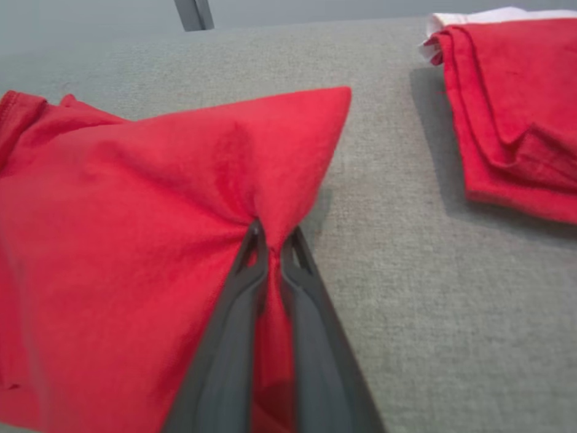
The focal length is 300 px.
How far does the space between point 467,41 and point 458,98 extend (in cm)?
3.7

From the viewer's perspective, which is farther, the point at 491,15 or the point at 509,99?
the point at 491,15

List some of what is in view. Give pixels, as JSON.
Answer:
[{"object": "garment", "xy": [98, 240]}]

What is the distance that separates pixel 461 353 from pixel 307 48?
0.256 meters

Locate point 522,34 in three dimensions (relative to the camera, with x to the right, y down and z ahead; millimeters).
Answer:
(133, -103, 169)

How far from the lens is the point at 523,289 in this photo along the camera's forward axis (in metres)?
0.136

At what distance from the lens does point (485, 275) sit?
14.0 cm

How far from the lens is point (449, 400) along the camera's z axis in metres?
0.117

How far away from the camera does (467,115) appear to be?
15.2 cm

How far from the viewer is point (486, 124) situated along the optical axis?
0.149 meters

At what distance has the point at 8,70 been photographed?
31.2 centimetres

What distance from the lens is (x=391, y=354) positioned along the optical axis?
4.96 inches

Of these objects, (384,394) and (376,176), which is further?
(376,176)

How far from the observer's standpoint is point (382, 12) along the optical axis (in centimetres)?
53.1

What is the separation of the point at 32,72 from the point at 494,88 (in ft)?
1.349

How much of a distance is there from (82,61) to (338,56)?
10.40 inches

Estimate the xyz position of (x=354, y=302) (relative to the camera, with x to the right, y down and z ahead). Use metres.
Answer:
(0.029, 0.038, 0.137)

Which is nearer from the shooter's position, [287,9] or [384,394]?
[384,394]
